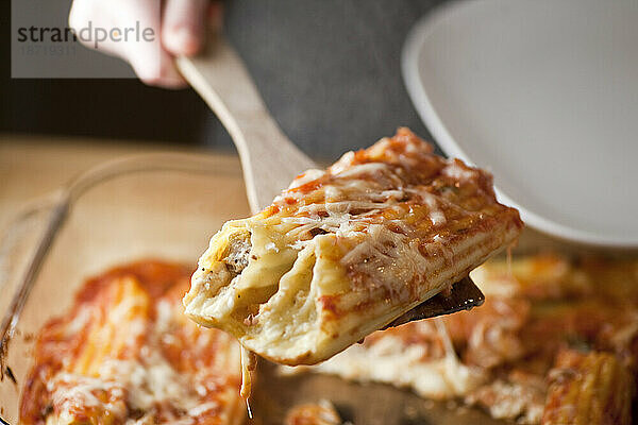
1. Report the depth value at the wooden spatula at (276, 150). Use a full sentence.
In this image, the depth of the wooden spatula at (276, 150) is roughly 459mm.
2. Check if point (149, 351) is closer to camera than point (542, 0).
yes
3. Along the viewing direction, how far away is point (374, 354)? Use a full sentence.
Point (374, 354) appears at a camera distance of 518mm.
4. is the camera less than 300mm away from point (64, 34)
no
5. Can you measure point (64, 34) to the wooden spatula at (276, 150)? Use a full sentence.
Taking depth into account, point (64, 34) and the wooden spatula at (276, 150) are 123mm apart.
